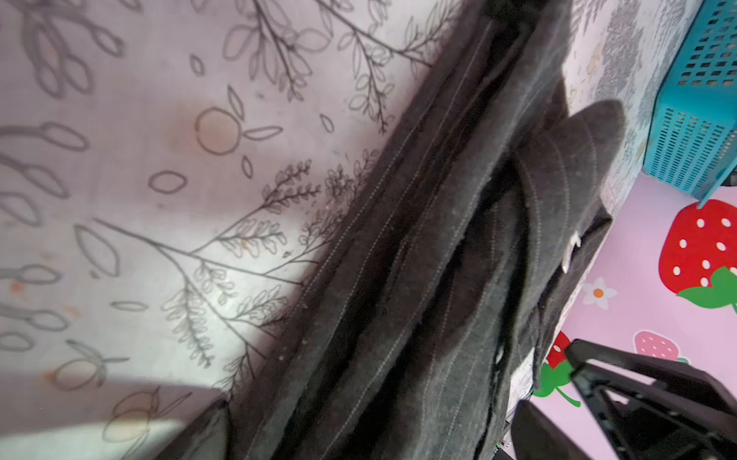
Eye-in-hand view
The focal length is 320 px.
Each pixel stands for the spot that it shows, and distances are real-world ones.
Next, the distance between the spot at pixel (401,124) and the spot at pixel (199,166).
6.0cm.

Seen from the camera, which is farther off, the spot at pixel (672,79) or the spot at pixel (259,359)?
The spot at pixel (672,79).

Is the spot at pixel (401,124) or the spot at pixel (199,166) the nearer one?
The spot at pixel (199,166).

